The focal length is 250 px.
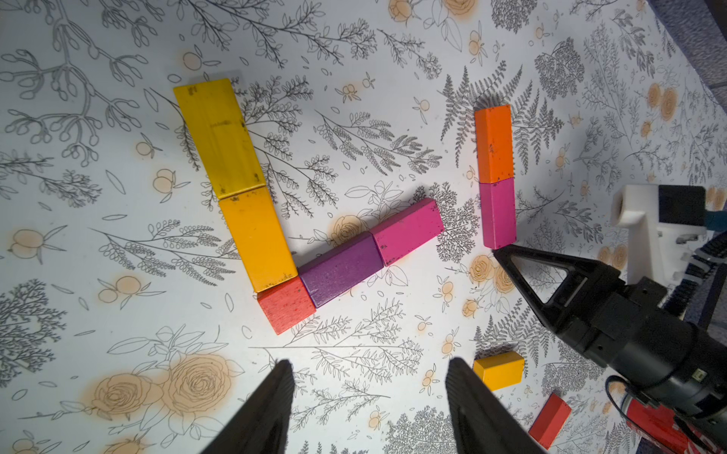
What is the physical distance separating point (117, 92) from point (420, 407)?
1.082ft

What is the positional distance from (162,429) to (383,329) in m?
0.168

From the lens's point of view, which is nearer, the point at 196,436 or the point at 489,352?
the point at 196,436

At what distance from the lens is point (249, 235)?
161 millimetres

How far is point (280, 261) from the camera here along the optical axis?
0.170 m

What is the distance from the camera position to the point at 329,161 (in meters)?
0.187

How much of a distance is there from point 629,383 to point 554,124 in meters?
0.225

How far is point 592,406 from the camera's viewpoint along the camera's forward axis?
395 mm

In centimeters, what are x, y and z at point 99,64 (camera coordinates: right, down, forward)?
(-14.1, -8.0, 13.4)

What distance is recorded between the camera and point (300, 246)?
0.189 metres

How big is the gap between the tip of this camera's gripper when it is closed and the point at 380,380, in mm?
162

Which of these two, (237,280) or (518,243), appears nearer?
(237,280)

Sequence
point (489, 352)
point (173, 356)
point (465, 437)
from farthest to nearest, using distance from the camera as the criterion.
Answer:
1. point (489, 352)
2. point (173, 356)
3. point (465, 437)

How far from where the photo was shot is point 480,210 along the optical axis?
0.249 meters

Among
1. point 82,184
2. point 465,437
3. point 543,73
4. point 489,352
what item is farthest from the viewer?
point 489,352

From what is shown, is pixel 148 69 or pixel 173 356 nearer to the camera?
pixel 148 69

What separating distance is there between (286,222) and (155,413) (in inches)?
5.75

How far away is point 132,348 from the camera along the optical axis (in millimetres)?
159

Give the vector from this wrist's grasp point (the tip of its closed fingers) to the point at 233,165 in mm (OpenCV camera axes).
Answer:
(-80, -84, 56)

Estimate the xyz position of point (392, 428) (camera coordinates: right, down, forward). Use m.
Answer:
(0.024, 0.186, 0.250)

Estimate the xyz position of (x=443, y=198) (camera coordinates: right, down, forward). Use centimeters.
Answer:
(6.9, -2.3, 23.1)

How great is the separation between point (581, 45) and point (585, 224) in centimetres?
18.8

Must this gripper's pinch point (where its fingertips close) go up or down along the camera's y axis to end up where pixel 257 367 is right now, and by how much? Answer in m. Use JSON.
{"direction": "down", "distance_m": 0.048}

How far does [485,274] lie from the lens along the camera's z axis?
0.265m

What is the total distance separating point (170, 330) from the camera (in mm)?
165

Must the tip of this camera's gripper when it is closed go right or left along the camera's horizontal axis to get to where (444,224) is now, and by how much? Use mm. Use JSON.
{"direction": "right", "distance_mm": 71}

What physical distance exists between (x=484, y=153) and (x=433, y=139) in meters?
0.050
